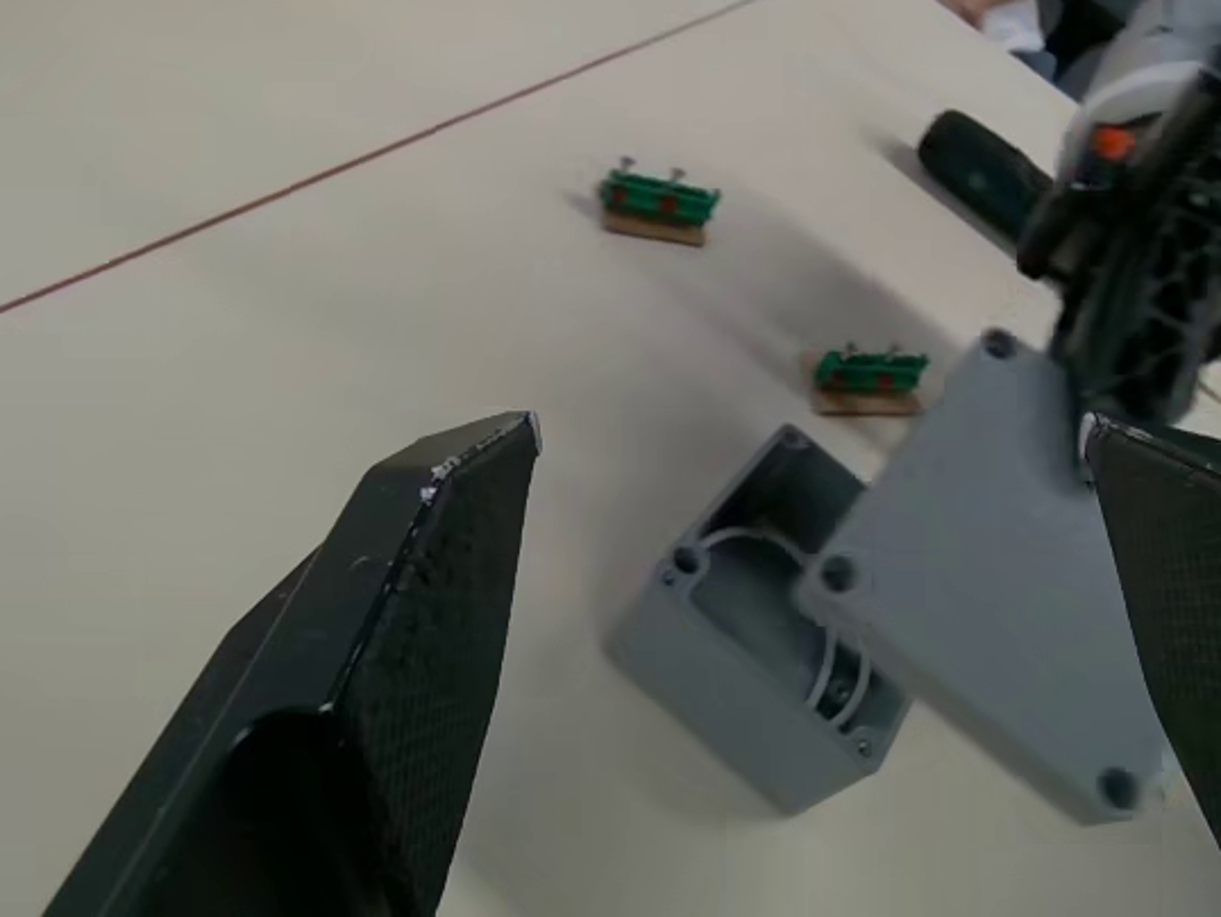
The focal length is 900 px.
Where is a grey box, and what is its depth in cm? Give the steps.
Location: (784, 695)
Edges: (688, 529), (902, 719)
Apparent span = √((902 - 688)² + (719 - 529)²) = 286 px
True span ≈ 7.0 cm
Depth = focal length × true span / apparent span = 900 × 7.0 / 286 = 22.0 cm
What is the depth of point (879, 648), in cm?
15.8
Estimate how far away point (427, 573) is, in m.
0.069
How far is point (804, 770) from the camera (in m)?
0.221
